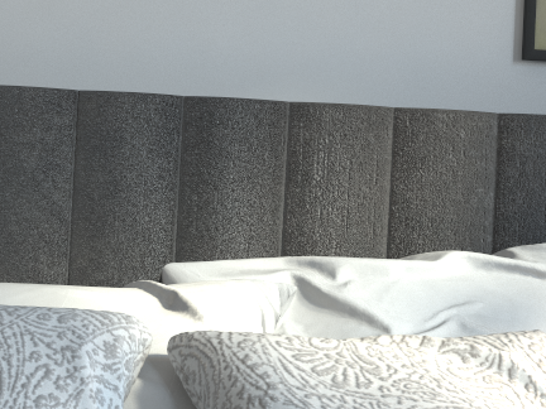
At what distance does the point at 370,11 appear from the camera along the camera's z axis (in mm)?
1953

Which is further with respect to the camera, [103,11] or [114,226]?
[103,11]

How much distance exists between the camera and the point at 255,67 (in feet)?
6.39

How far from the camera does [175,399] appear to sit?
130 centimetres

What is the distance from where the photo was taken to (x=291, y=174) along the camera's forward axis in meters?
1.79

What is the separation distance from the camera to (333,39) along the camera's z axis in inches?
76.8

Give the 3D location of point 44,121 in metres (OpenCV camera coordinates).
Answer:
(-0.36, -0.13, 1.78)

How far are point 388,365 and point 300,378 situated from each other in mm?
116

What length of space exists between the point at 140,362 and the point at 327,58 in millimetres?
810

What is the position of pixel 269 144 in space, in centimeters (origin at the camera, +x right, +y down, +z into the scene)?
(-1, -10, 179)

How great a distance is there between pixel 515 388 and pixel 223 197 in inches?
25.0

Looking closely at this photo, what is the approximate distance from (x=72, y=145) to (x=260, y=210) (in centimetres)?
32

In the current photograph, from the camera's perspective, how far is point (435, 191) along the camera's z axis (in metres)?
1.79

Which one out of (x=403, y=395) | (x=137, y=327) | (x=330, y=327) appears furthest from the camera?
(x=330, y=327)

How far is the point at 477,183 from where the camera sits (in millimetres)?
1792

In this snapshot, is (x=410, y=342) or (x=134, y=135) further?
(x=134, y=135)

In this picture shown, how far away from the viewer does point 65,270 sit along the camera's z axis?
1781 mm

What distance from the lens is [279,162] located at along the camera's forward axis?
5.87 feet

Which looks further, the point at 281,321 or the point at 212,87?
the point at 212,87

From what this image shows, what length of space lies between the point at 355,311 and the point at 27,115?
1.99ft

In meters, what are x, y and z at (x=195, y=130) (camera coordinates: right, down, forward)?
(-0.12, -0.12, 1.78)

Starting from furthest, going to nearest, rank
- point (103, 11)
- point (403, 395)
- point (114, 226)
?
1. point (103, 11)
2. point (114, 226)
3. point (403, 395)

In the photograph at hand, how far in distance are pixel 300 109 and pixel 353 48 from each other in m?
0.23
